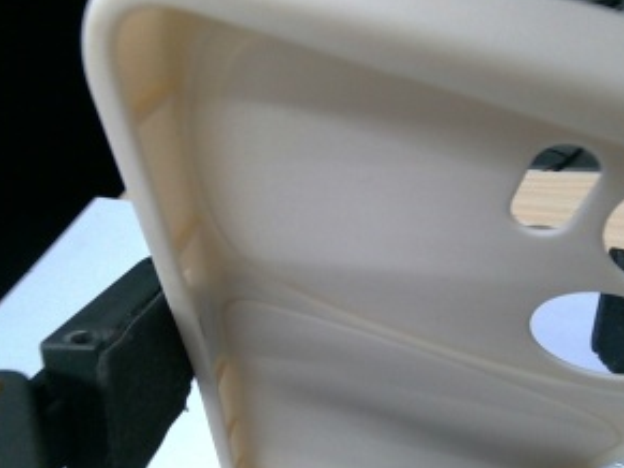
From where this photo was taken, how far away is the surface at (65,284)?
I'd say 54.1 cm.
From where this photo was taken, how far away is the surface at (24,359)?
I'd say 48.5 cm.
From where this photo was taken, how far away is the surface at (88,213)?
I'd say 62.3 cm.
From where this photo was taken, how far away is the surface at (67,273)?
I'd say 55.3 cm.
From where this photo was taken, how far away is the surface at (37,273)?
I'd say 58.4 cm.
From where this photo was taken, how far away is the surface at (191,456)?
I'd say 33.1 cm.
